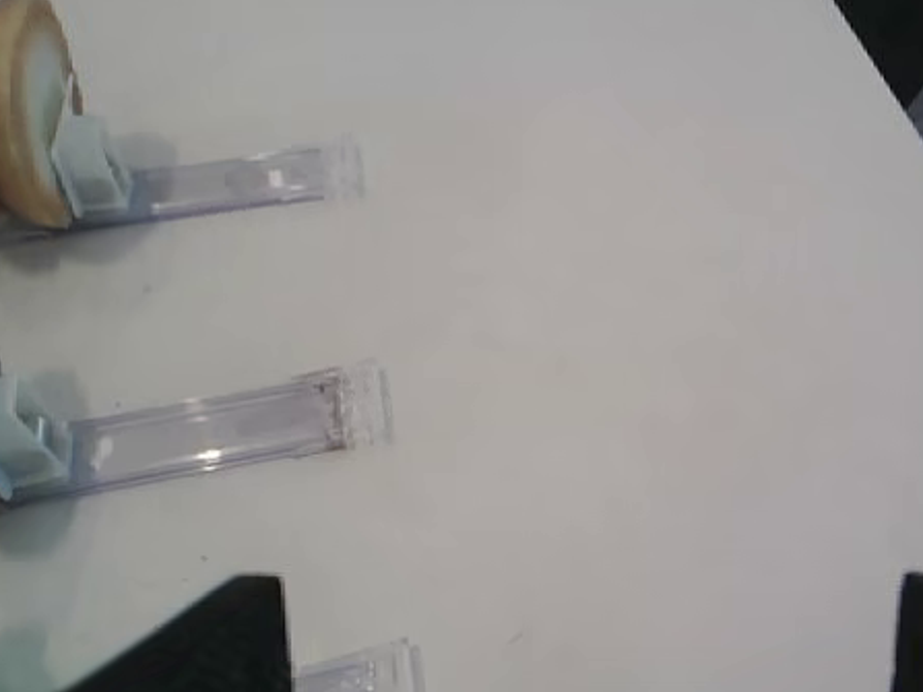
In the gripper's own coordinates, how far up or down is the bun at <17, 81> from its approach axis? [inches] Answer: 2.0 inches up.
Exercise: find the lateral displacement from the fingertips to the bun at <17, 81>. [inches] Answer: 7.6 inches left.
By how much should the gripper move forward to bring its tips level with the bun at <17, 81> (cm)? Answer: ~26.1 centimeters.
